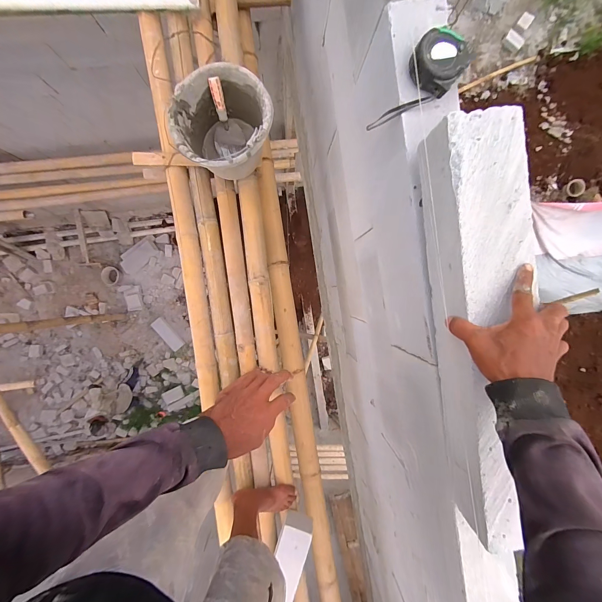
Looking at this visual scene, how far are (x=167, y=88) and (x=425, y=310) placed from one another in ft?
3.472

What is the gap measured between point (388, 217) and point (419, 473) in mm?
552

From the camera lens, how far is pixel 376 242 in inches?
25.99

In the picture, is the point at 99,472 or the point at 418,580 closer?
the point at 99,472

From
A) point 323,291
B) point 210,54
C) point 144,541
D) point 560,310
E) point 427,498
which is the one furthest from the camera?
point 323,291

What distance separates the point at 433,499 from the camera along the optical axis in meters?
0.573

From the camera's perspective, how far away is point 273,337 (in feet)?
3.371

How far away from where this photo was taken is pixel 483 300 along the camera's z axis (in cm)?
37.1

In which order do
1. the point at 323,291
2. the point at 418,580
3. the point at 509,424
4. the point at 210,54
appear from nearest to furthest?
1. the point at 509,424
2. the point at 418,580
3. the point at 210,54
4. the point at 323,291

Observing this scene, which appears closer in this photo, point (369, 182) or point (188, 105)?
point (369, 182)

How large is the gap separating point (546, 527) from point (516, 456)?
57 millimetres

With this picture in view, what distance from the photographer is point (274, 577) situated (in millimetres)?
585

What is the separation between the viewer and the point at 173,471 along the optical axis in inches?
13.31

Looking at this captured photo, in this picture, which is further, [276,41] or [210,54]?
[276,41]

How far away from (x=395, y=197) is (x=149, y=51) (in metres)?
0.951

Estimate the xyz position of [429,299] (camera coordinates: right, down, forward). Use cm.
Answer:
(20.9, -0.3, 46.7)

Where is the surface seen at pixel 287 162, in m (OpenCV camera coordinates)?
(-0.128, -1.281, 2.656)

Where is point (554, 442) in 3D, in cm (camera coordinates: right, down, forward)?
(23.5, 13.1, 26.7)

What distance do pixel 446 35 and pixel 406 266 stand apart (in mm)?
346

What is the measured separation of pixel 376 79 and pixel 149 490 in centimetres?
72.5

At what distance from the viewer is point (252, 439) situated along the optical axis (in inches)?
16.09

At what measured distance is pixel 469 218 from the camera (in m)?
0.364

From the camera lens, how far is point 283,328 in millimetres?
1102
